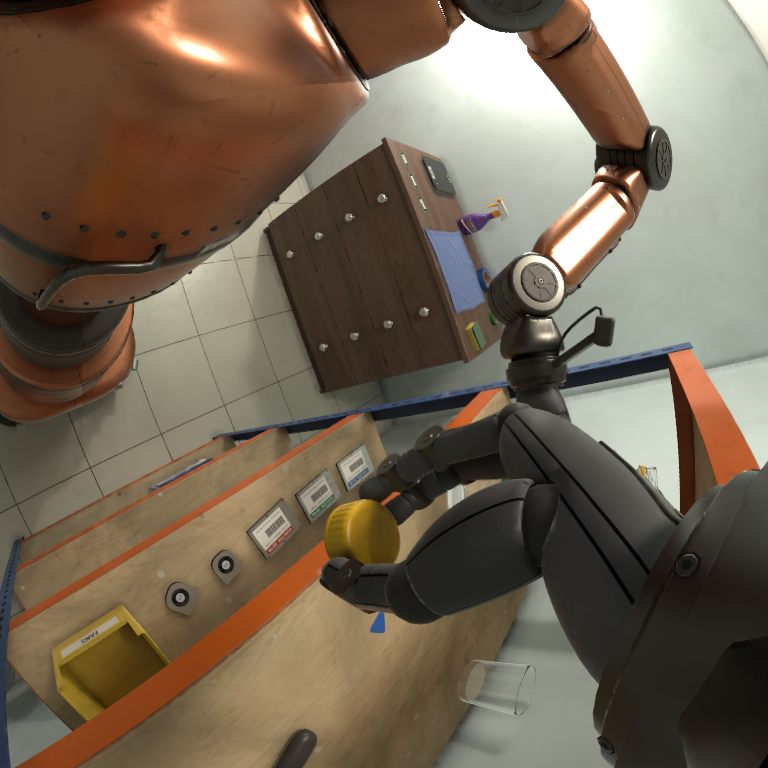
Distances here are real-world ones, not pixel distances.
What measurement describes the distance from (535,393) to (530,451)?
0.966ft

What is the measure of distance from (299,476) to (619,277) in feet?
4.739

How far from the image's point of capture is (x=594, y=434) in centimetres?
118.8

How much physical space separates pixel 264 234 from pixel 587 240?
5.633 ft

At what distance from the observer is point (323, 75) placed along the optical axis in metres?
0.205

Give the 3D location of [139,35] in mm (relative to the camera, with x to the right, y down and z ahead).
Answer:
(-119, -170, 104)

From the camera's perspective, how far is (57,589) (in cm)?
53.6

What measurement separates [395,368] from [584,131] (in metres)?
1.307

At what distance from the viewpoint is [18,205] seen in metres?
0.153

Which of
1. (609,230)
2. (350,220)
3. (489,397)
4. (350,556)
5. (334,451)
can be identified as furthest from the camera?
(350,220)

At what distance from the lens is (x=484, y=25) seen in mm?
221

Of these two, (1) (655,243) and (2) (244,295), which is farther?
(2) (244,295)

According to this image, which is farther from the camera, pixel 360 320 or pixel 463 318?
pixel 360 320

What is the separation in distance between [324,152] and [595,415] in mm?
1946

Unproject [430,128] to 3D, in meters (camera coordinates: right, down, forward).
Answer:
(0.223, -1.228, 1.561)

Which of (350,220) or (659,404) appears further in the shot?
(350,220)

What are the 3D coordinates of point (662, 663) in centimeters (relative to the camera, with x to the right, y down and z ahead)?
(3.4, 3.4, 2.9)

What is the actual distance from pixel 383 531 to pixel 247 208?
0.878 feet

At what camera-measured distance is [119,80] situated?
114mm

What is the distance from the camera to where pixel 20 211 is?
158 mm

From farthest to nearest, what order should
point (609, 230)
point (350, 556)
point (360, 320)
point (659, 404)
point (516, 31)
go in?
point (360, 320)
point (659, 404)
point (609, 230)
point (516, 31)
point (350, 556)

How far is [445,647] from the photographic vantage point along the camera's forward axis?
0.418 m

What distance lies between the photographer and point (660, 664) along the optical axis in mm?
29
